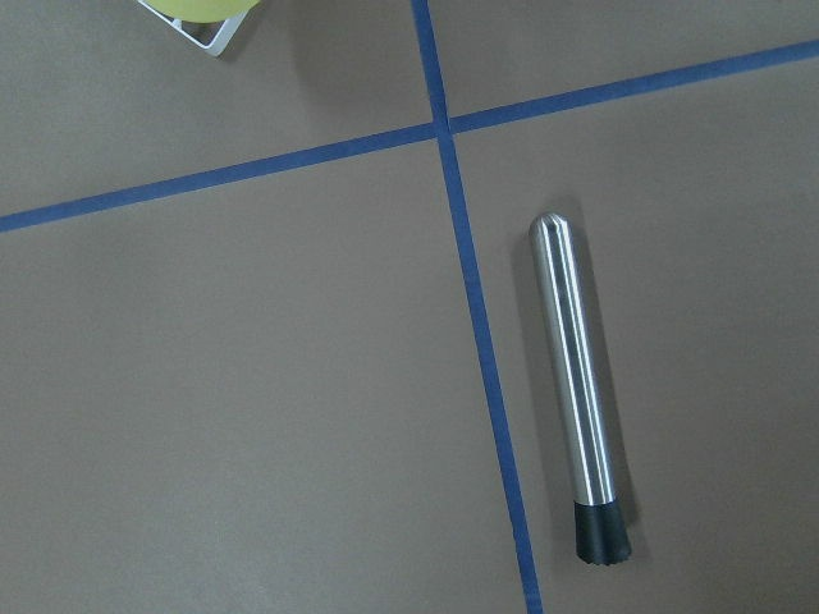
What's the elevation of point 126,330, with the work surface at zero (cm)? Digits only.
0.0
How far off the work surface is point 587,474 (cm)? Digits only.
1.9
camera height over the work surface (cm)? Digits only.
36.8
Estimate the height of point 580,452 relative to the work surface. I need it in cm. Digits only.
1.7
